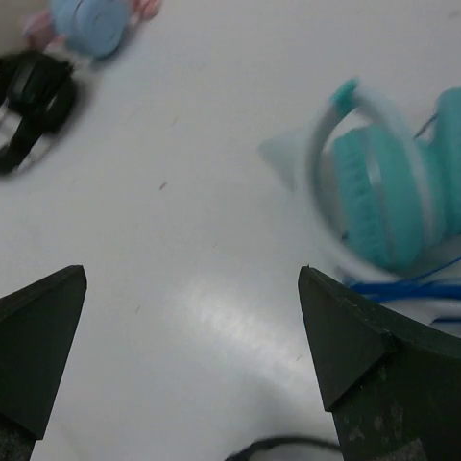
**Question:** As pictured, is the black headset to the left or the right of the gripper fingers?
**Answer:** left

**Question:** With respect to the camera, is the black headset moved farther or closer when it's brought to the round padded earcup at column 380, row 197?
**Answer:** closer

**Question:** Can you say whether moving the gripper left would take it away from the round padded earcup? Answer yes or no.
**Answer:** yes

